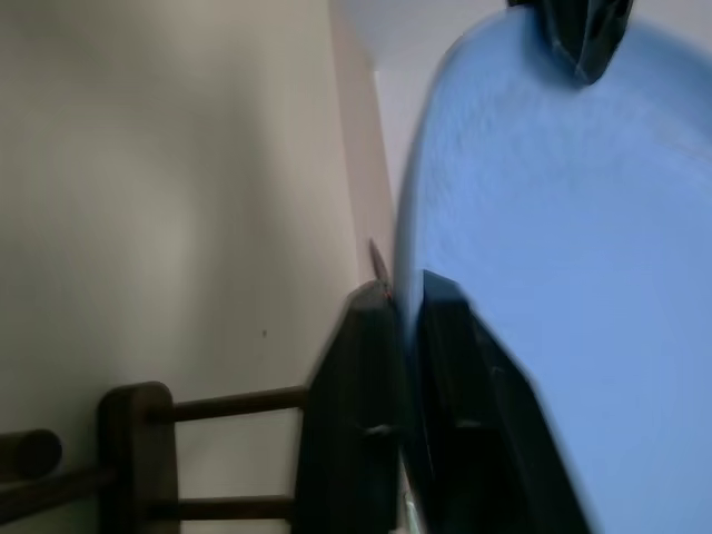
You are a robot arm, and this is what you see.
Tell me how far into the scene point (149, 512) sits, measured from the camera. Answer in cm. Answer in JSON. -> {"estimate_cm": 17.2}
Tell me how far into the scene point (633, 157) sits, measured from the camera. Answer in cm. Answer in JSON. -> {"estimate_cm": 15.9}
Tell me how far into the scene point (507, 425) sits, measured from the camera. Answer in cm. Answer in JSON. -> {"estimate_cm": 6.1}
Tell me how far into the scene point (441, 385) sits, measured from the camera. Answer in cm. Answer in JSON. -> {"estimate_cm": 6.5}
Tell me how far into the scene point (639, 167) sits, measured from the camera. Answer in cm. Answer in JSON. -> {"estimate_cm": 16.0}
